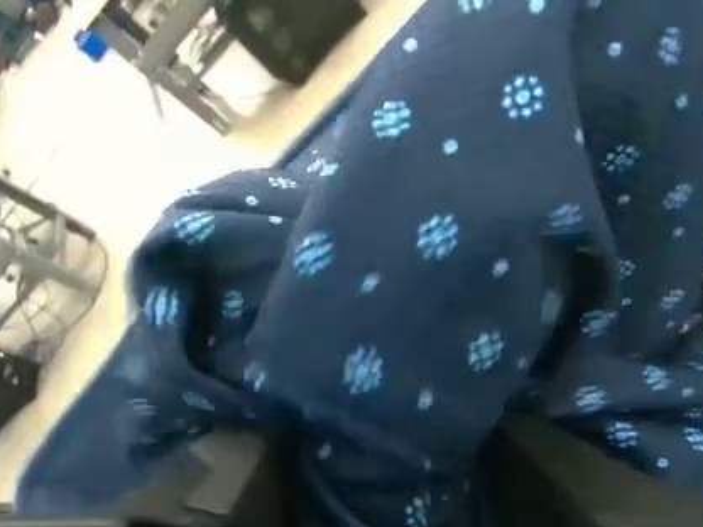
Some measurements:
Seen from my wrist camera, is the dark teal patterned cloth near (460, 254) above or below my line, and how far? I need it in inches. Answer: 1.4 inches up
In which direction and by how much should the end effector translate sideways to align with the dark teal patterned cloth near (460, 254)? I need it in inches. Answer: 0.4 inches to the right
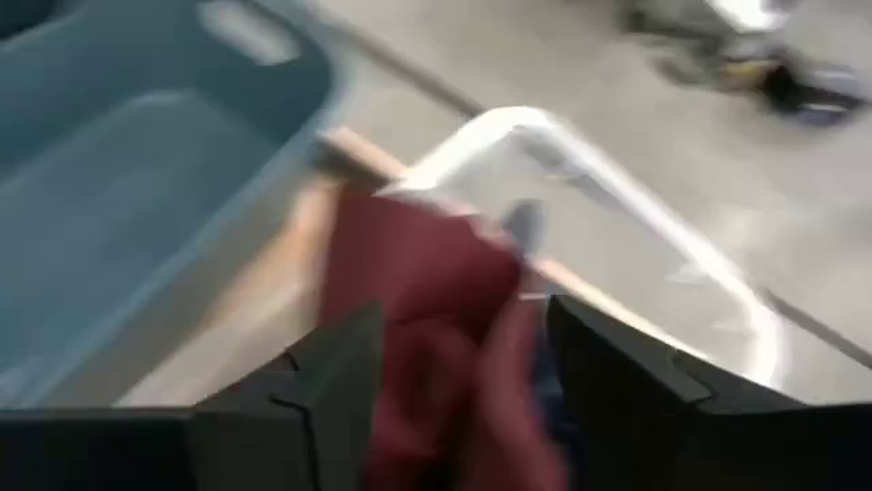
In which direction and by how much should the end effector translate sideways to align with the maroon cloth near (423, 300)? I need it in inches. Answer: 0.6 inches to the left
